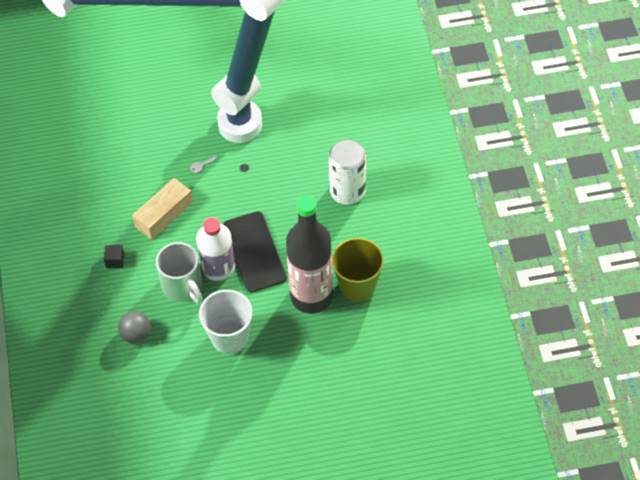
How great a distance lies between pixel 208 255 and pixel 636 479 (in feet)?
3.826

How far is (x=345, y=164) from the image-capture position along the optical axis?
8.608ft

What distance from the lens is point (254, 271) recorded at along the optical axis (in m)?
2.644

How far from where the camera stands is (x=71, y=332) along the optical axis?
2.597 metres

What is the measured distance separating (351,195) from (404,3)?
1.636ft

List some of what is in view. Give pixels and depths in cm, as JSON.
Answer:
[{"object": "ball", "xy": [134, 327], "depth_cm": 253.9}, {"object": "block", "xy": [114, 256], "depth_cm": 264.1}]

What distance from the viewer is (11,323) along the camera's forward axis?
2610 millimetres

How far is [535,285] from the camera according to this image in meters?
3.426

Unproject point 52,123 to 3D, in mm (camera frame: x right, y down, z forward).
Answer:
(-515, -224, 2838)

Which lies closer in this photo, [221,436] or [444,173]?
[221,436]

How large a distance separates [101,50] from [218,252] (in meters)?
0.598

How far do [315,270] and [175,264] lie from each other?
0.303m

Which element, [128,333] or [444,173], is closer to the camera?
[128,333]

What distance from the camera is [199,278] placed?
260.5cm

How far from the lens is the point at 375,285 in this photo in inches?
101.97

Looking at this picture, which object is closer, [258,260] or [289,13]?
[258,260]

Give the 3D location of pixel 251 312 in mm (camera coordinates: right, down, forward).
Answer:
(-116, 123, 2505)

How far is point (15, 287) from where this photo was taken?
2.648 m
